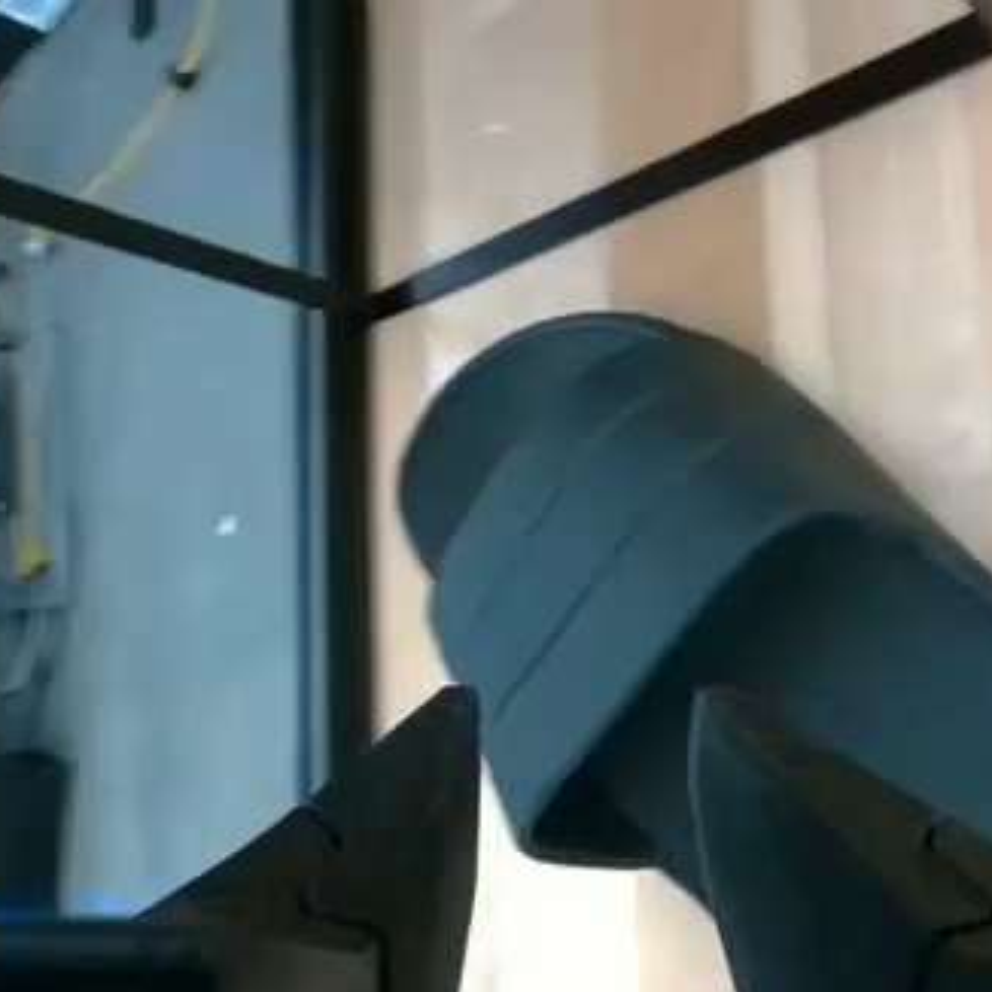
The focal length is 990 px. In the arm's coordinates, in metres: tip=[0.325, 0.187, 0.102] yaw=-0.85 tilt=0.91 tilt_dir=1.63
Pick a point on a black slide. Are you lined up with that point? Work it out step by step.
Black slide: pixel (829, 637)
Where the gripper would land if it went straight down: (957, 722)
Gap right in the picture ≈ -0.019 m
Gap up in the picture ≈ 0.016 m
Picture right, in the arm's axes = (cos(yaw), sin(yaw)) = (cos(-0.85), sin(-0.85)) = (0.660, -0.751)
Picture up, in the arm's axes = (-sin(yaw), cos(yaw)) = (0.751, 0.660)
Move = gap right × picture right + gap up × picture up = -0.019 × (0.660, -0.751) + 0.016 × (0.751, 0.660) = (-0.001, 0.025) m
Target = tip + move = (0.325, 0.187) + (-0.001, 0.025) = (0.324, 0.212) m
Length of the move = √((-0.001)² + 0.025²) = 0.025 m
Lined up (within 0.02 m)? 0.025 ≥ 0.02, so no
